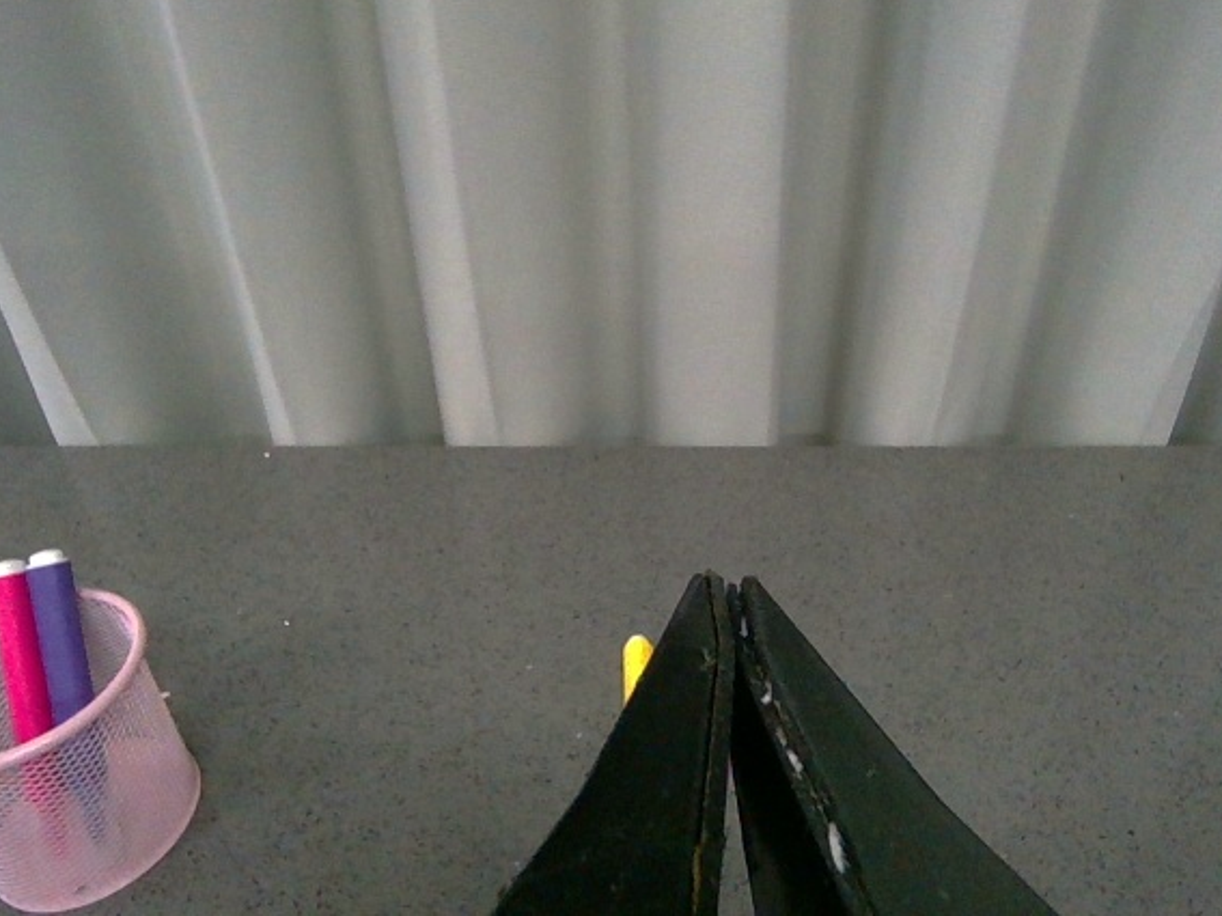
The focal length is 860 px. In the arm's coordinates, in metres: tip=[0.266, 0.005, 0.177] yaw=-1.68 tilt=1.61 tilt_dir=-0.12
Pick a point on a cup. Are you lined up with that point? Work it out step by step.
Cup: at (72, 766)
Going straight down, the gripper lands: below the picture
Gap right in the picture ≈ -0.216 m
Gap up in the picture ≈ 0.133 m
Picture right, in the arm's axes = (cos(yaw), sin(yaw)) = (cos(-1.68), sin(-1.68)) = (-0.109, -0.994)
Picture up, in the arm's axes = (-sin(yaw), cos(yaw)) = (0.994, -0.109)
Move = gap right × picture right + gap up × picture up = -0.216 × (-0.109, -0.994) + 0.133 × (0.994, -0.109) = (0.156, 0.200) m
Target = tip + move = (0.266, 0.005) + (0.156, 0.200) = (0.422, 0.205) m
Length of the move = √(0.156² + 0.200²) = 0.254 m
Lined up (within 0.02 m)? 0.254 ≥ 0.02, so no
